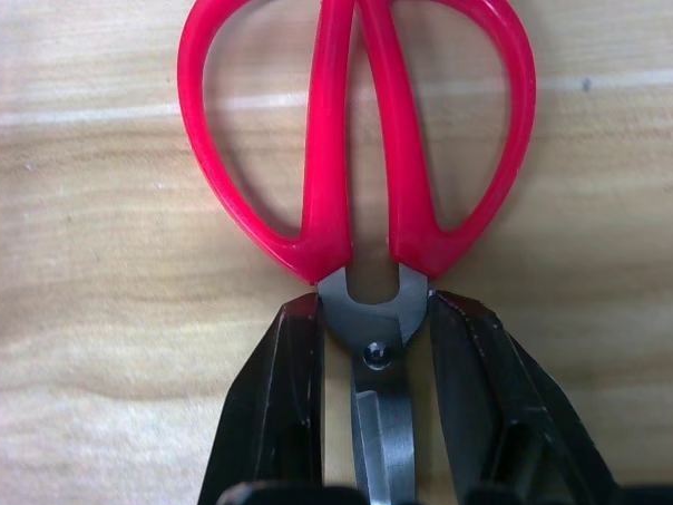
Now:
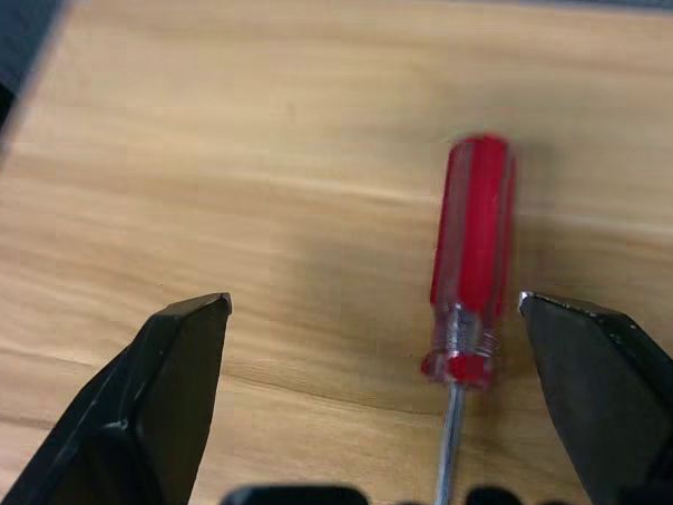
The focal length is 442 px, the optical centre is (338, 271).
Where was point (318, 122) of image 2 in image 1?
out of view
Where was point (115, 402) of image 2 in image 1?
on the gripper
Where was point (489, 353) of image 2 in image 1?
moved
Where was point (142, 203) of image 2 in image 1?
out of view
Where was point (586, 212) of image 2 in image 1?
[37, 107]
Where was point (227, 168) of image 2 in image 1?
out of view
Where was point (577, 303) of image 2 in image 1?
on the gripper
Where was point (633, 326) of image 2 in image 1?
on the gripper
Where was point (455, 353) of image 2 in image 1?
moved
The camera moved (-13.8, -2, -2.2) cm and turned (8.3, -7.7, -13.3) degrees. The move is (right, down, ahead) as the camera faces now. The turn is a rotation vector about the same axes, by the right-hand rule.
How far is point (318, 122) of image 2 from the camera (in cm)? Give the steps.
Match in image 1: out of view, so can't triangulate
Estimated depth ≈ 17.4 cm
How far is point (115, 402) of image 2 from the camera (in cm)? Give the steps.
Match in image 1: it moves with the camera, so can't triangulate
Estimated depth ≈ 6.3 cm
